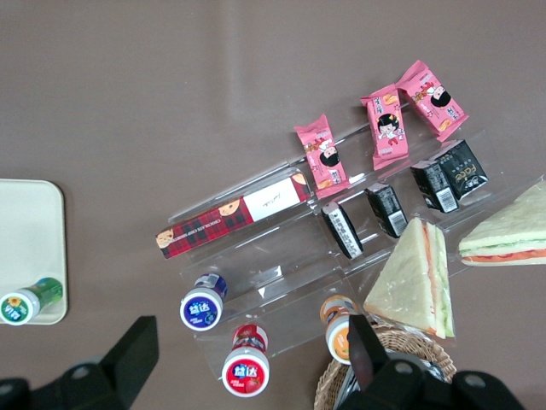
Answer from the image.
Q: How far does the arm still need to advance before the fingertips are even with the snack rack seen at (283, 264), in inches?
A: 16.7 in
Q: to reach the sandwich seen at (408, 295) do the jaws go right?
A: yes
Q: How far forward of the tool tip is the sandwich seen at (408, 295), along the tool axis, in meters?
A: 0.223 m
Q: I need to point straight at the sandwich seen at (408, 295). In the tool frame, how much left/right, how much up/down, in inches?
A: right 6.4 in and down 3.2 in
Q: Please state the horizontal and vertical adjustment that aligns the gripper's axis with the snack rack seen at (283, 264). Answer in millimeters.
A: right 20 mm and down 107 mm
